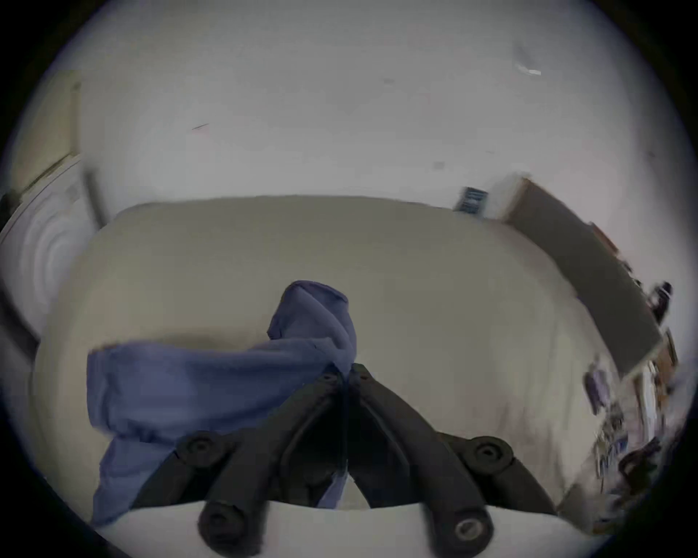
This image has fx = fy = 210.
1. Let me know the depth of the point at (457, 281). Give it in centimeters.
50 centimeters
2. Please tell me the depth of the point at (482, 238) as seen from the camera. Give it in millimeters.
757 millimeters
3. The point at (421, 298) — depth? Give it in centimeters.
42 centimeters
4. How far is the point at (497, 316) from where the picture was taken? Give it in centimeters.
43 centimeters
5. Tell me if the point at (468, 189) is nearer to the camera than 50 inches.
yes
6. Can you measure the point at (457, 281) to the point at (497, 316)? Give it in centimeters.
14 centimeters
